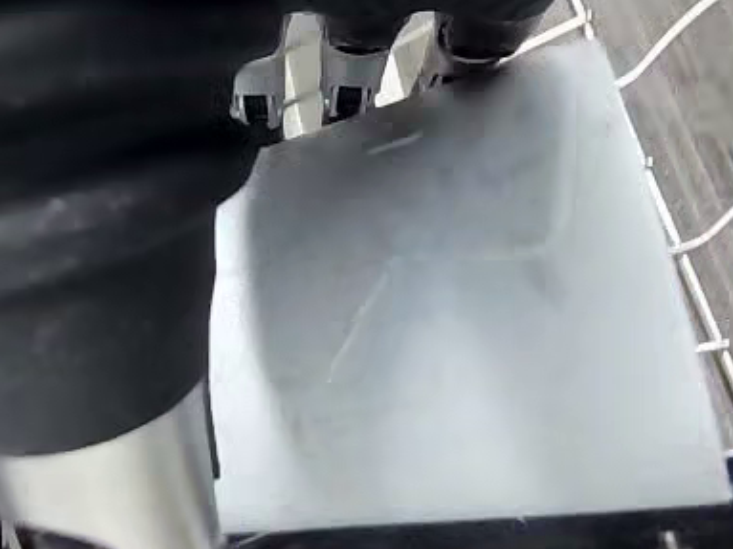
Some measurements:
Prompt: camera to point x=513, y=372 distance pls
Use inches. Leave out the unit.
Response: 4.6

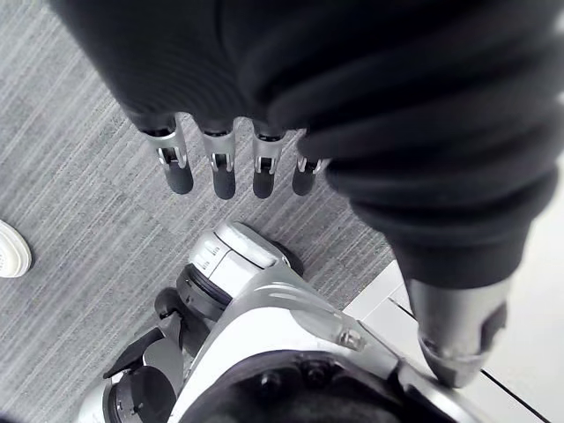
Prompt: camera to point x=342, y=224 distance pls
Use inches. Leave out the unit.
Response: 23.9

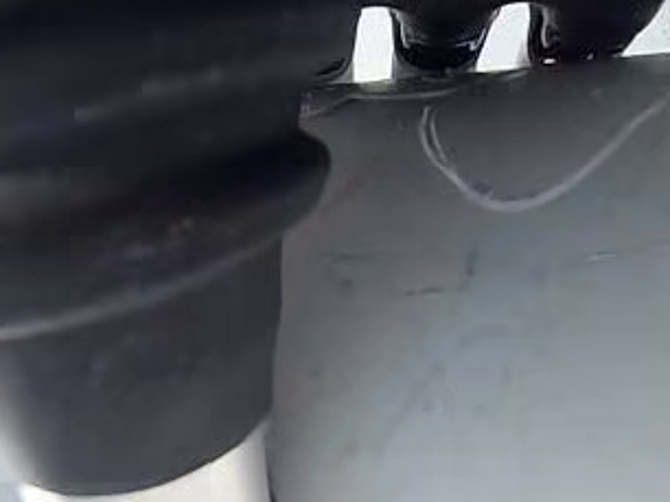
Prompt: camera to point x=603, y=448 distance pls
Use inches. Leave out the unit.
Response: 3.2

